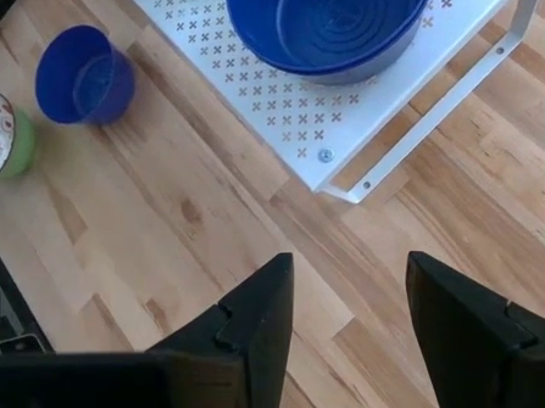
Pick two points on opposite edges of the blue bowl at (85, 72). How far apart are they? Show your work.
Actual size ≈ 11.9 cm
Edge pixels: (37, 74), (133, 74)
Size in pixels = 133 − 37 = 96 px
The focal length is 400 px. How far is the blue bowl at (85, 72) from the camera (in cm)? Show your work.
Depth = focal length × actual size ÷ size in pixels = 400 × 11.9 ÷ 96 = 49.6 cm
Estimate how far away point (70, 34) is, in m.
0.466
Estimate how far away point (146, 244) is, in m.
0.454
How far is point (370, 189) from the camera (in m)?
0.377
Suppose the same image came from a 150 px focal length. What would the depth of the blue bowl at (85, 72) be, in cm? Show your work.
Depth = focal length × actual size ÷ size in pixels = 150 × 11.9 ÷ 96 = 18.6 cm
